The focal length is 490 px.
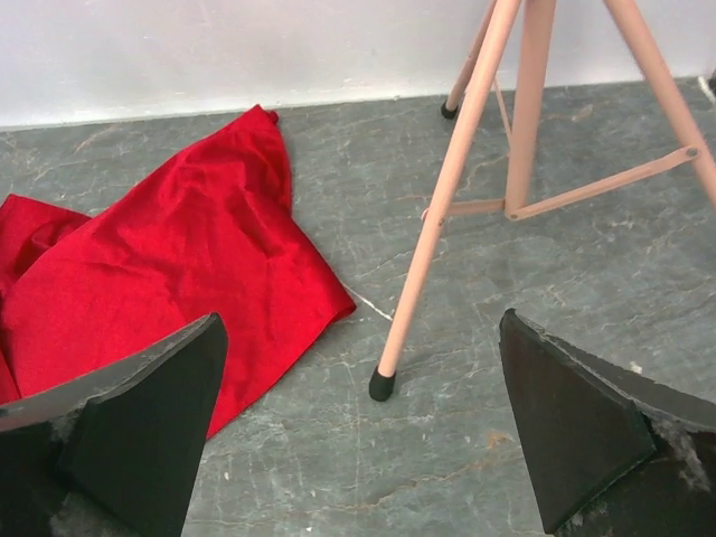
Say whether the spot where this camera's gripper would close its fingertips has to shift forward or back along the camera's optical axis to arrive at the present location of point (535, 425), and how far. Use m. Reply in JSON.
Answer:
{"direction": "back", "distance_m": 0.031}

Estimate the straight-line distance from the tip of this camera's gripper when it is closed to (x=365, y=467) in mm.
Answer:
254

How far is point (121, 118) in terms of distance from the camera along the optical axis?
28.70 inches

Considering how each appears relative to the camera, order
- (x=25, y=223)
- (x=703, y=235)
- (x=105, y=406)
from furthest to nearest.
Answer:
(x=25, y=223), (x=703, y=235), (x=105, y=406)

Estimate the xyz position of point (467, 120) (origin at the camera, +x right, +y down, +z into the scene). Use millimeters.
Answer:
(66, -89, 290)

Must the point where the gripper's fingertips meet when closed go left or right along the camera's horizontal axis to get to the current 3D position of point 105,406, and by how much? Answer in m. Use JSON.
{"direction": "left", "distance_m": 0.044}

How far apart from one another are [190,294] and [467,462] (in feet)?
1.02

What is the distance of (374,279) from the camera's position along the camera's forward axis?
1.531ft

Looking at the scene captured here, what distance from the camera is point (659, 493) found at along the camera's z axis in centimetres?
6.8

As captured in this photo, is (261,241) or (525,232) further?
(261,241)

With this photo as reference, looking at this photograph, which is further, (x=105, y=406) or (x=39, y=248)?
(x=39, y=248)

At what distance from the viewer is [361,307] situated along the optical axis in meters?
0.45

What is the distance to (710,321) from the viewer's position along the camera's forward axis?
1.259 ft

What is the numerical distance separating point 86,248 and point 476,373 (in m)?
0.43

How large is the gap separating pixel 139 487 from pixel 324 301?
34.0cm

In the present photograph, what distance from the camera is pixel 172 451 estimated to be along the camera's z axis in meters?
0.11

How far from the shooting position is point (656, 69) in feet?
1.05

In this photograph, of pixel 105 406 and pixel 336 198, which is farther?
pixel 336 198

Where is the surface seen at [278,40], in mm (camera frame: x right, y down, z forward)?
(-103, -294, 624)

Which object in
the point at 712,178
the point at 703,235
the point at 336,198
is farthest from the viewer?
the point at 336,198

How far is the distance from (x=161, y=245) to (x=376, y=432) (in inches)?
12.40

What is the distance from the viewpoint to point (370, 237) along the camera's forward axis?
1.634 feet

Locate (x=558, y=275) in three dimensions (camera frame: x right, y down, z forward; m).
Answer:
(0.182, 0.007, 0.433)

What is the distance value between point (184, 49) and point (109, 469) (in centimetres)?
68.4

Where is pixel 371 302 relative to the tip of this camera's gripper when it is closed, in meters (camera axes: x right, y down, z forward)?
(0.012, 0.015, 0.303)

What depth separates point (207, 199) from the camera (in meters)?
0.56

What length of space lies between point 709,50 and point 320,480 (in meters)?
0.64
